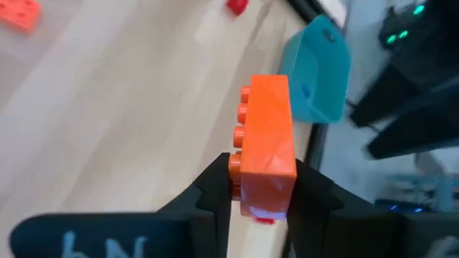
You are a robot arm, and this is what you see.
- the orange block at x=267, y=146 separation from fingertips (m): 0.026
